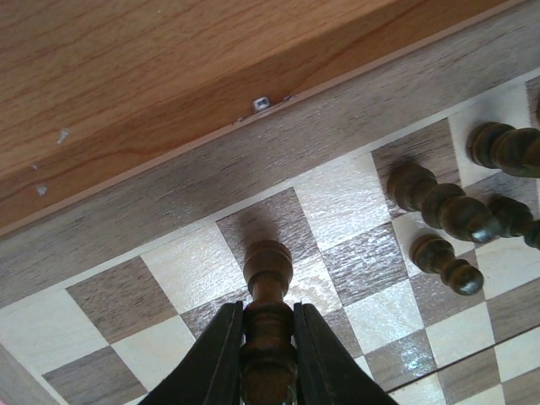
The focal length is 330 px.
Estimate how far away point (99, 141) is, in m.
0.13
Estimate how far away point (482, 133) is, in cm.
11.6
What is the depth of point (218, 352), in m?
0.06
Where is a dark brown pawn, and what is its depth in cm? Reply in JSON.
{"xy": [432, 253], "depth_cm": 12.6}
